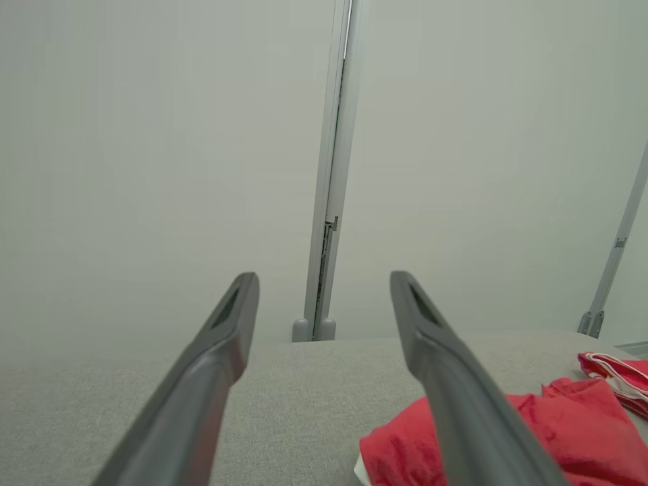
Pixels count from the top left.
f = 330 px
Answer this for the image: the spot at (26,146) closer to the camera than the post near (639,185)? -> Yes
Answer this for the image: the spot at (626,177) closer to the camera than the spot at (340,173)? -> No
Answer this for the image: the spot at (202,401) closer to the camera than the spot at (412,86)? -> Yes
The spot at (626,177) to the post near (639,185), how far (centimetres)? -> ~7.0 centimetres
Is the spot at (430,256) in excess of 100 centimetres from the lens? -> No
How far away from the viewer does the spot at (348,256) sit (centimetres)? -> The spot at (348,256) sits about 80.1 centimetres away.
